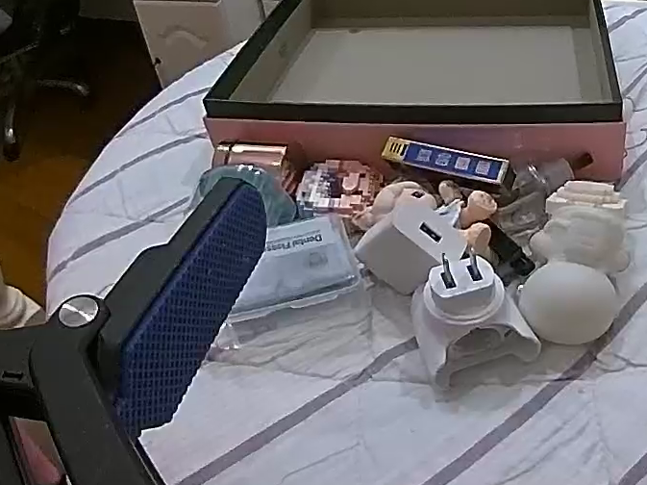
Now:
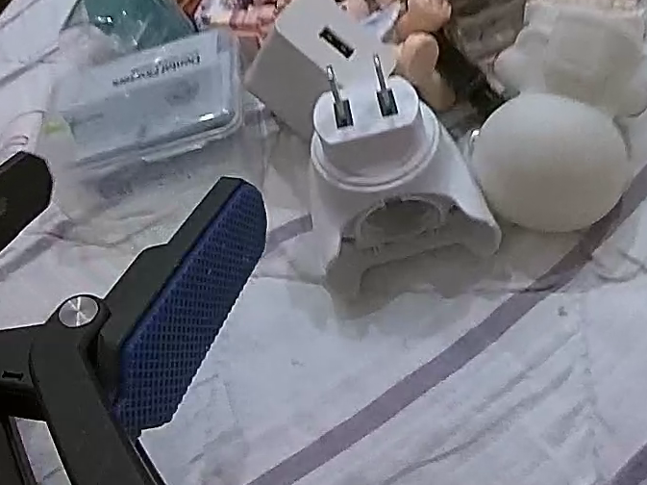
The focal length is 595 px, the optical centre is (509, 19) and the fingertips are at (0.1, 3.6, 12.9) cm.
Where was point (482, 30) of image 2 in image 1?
[512, 214]
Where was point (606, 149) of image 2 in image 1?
[603, 293]
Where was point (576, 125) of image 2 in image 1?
[584, 280]
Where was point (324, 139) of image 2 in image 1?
[439, 294]
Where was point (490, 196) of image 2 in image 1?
[532, 325]
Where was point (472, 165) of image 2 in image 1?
[520, 306]
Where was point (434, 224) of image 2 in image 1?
[495, 343]
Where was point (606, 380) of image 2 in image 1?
[611, 428]
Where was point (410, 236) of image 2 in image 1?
[479, 350]
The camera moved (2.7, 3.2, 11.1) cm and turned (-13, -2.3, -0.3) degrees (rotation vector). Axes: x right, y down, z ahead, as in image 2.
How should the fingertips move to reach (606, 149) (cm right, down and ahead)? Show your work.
Match in image 1: (603, 293)
Lens distortion: too large to triangulate
Depth by eye ≈ 16.8 cm
Right of the camera = (x - centre x) * depth / focal length = (606 - 509) * 16.8 / 595 = 2.7 cm
Down from the camera = (y - centre y) * depth / focal length = (149 - 19) * 16.8 / 595 = 3.7 cm
Offset = (right, down, depth) - fingertips = (2.7, 3.7, 16.8) - (0.1, 3.6, 12.9) = (2.6, 0.1, 3.9) cm
Between the fingers? no
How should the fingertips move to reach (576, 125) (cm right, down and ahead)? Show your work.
Match in image 1: (584, 280)
Lens distortion: too large to triangulate
Depth by eye ≈ 16.8 cm
Right of the camera = (x - centre x) * depth / focal length = (576 - 509) * 16.8 / 595 = 1.9 cm
Down from the camera = (y - centre y) * depth / focal length = (125 - 19) * 16.8 / 595 = 3.0 cm
Offset = (right, down, depth) - fingertips = (1.9, 3.0, 16.8) - (0.1, 3.6, 12.9) = (1.8, -0.6, 3.9) cm
Between the fingers? no
